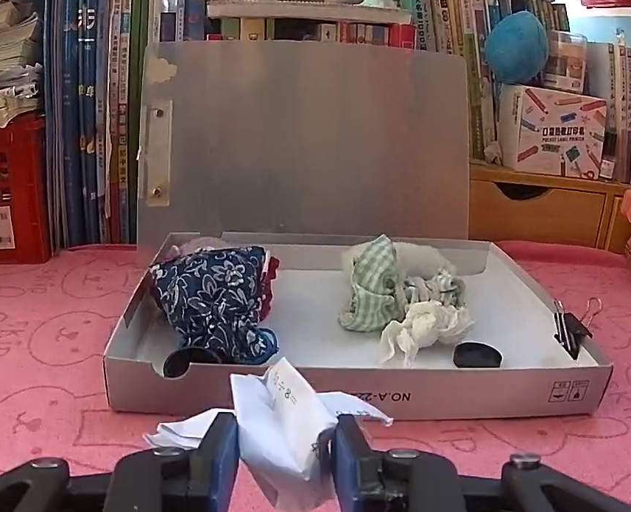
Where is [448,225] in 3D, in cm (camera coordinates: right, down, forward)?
(12.6, -3.0, 51.7)

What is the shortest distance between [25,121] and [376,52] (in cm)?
33.0

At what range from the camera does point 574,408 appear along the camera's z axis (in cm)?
29.7

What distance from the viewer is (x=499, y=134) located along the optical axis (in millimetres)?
596

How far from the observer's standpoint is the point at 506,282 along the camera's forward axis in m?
0.448

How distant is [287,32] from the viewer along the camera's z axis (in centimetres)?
51.5

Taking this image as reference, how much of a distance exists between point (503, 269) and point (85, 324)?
1.117 ft

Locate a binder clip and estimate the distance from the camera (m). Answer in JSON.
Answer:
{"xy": [569, 328], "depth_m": 0.338}

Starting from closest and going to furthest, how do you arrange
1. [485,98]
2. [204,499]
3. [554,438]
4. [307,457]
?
[204,499] → [307,457] → [554,438] → [485,98]

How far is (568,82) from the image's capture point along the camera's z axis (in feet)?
1.807

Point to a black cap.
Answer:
(476, 357)

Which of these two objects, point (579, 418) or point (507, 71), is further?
point (507, 71)

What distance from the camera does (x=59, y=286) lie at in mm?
429

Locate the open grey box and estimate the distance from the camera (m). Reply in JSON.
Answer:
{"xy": [459, 396], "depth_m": 0.284}

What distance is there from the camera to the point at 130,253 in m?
0.497

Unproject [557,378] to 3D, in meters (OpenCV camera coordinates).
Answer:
(0.138, 0.067, 0.286)

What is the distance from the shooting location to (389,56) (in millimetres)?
504

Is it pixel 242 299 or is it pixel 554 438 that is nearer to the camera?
pixel 554 438

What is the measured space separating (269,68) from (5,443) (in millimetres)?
392

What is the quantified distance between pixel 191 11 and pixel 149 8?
0.039 meters

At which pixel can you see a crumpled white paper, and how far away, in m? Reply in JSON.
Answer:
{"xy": [288, 431], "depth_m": 0.146}
